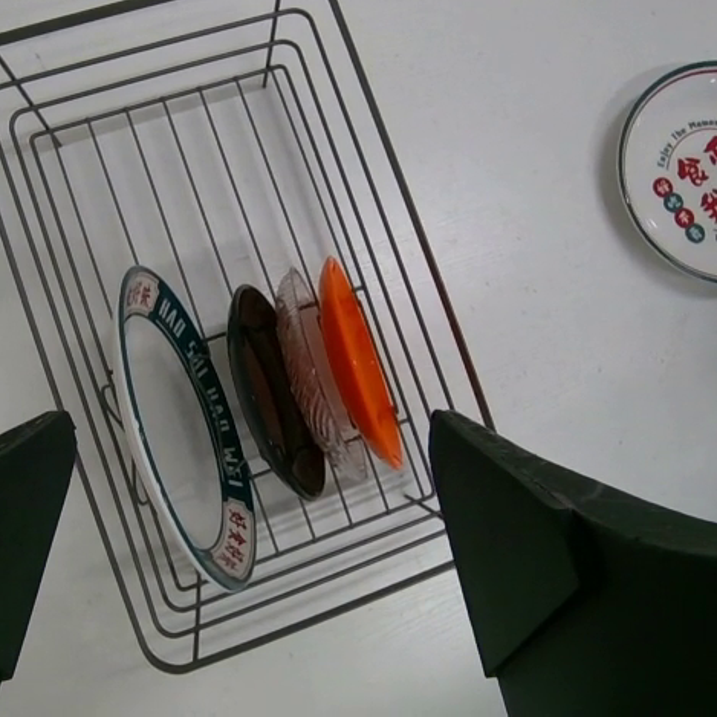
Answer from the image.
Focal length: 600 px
Euclidean distance to the black plate at (268,402) from fingertips: 0.204 m.
Euclidean distance to the dish rack at (190,132) from fingertips: 0.396 m.
Euclidean distance to the teal-rimmed lettered plate at (179,425) from fingertips: 0.320 m.
Euclidean distance to the orange plate at (349,343) from fingertips: 0.215 m.
